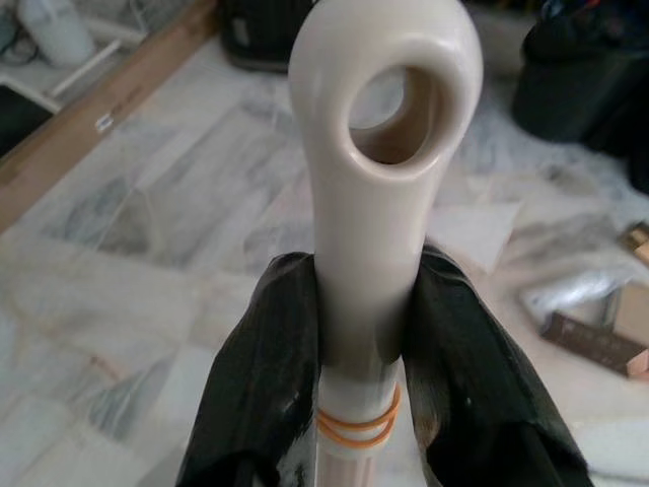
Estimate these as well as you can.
camera range to the spot at (x=92, y=211): 102.8 cm
d_depth(the spot at (x=90, y=289), the spot at (x=626, y=378)): 13.3 cm
the spot at (x=370, y=235) or the spot at (x=235, y=253) farther away: The spot at (x=235, y=253)
